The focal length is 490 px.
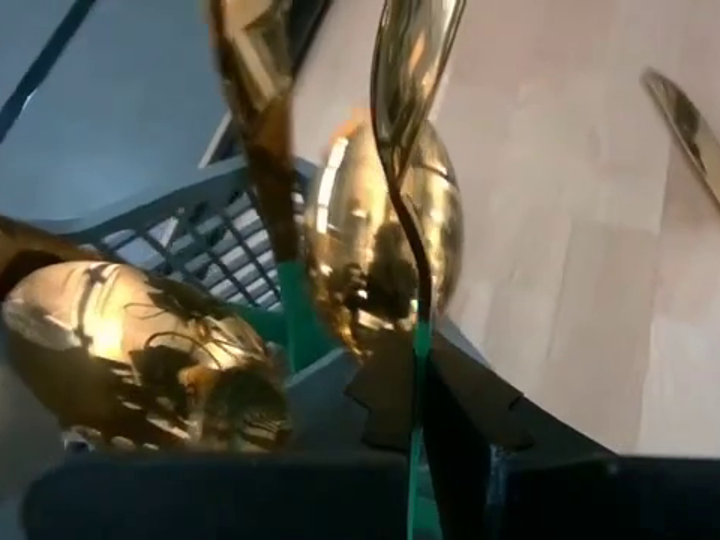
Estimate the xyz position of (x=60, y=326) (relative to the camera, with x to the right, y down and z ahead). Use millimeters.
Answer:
(-61, 11, 98)

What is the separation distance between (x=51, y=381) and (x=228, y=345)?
35 millimetres

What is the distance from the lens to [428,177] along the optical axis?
0.113 metres

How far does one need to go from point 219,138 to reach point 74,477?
305mm

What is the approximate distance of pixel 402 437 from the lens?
0.062 m

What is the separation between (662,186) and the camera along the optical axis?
11.07 inches

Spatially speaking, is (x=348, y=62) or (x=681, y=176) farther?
(x=348, y=62)

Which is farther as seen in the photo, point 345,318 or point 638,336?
point 638,336

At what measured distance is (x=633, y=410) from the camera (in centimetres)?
23.5

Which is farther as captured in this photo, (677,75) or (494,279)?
(677,75)

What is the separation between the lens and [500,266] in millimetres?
267

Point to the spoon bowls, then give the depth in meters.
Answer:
(383,240), 0.115 meters

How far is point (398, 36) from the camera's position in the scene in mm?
100

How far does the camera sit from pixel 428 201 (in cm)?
11.3

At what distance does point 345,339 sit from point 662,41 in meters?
0.332

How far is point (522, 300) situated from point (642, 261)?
7.1 centimetres

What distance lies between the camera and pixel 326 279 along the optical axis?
122 mm

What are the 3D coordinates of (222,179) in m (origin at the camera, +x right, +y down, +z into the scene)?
(-0.038, -0.025, 0.136)
